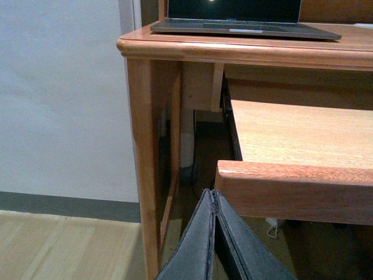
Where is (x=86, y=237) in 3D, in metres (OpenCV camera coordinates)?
(-0.369, 0.362, 0.902)

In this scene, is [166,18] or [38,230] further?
[38,230]

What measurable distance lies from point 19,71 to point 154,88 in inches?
19.82

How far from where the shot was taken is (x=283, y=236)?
919mm

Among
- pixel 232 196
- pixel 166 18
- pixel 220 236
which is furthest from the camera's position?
pixel 166 18

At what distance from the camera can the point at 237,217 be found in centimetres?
8.1

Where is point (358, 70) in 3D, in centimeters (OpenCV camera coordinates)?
(23.4, -9.5, 33.4)

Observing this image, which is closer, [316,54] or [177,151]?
[316,54]

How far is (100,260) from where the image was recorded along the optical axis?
82.9cm

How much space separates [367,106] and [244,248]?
0.406 metres

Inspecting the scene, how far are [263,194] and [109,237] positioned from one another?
853 millimetres

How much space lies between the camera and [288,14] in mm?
542

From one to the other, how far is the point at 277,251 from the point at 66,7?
980mm

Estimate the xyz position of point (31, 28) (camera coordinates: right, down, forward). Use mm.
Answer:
(-390, -280, 630)

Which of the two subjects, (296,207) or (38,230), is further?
(38,230)

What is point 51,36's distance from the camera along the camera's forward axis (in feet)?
2.084

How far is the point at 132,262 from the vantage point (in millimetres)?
825

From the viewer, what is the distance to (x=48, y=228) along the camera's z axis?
0.931 m

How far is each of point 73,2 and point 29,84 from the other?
26.9cm

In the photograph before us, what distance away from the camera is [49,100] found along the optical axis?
724 mm

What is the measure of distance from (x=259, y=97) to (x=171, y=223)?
2.346ft

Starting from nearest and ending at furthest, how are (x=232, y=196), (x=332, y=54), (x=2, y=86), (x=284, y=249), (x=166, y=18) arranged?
(x=232, y=196) < (x=332, y=54) < (x=166, y=18) < (x=2, y=86) < (x=284, y=249)

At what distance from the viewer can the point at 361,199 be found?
19.0cm
